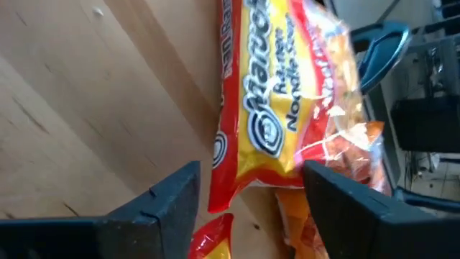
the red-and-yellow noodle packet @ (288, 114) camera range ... 11 centimeters
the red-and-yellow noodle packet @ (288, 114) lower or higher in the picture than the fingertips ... higher
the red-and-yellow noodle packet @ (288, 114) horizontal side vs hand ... right
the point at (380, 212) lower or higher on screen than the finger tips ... lower
